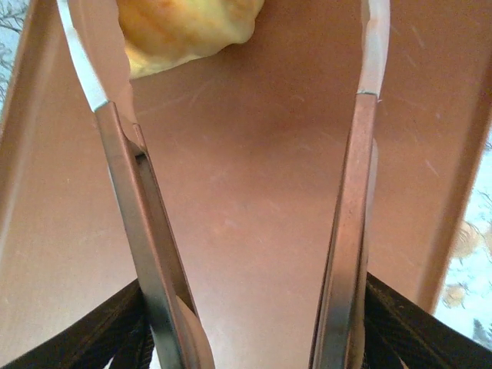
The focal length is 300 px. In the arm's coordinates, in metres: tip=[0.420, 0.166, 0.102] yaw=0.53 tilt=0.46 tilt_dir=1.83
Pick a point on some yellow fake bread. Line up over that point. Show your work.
Yellow fake bread: pixel (185, 26)
Where the gripper would land: (233, 238)
Offset right in the image ≈ -0.023 m
Offset up in the image ≈ 0.106 m
Image right, in the arm's axes = (cos(yaw), sin(yaw)) = (cos(0.53), sin(0.53)) = (0.863, 0.506)
Image up, in the arm's axes = (-sin(yaw), cos(yaw)) = (-0.506, 0.863)
Move = offset right × image right + offset up × image up = -0.023 × (0.863, 0.506) + 0.106 × (-0.506, 0.863) = (-0.073, 0.080) m
New position = tip + move = (0.420, 0.166) + (-0.073, 0.080) = (0.347, 0.246) m
Distance to move = √((-0.073)² + 0.080²) = 0.108 m
Already lined up (within 0.02 m)? 0.108 ≥ 0.02, so no
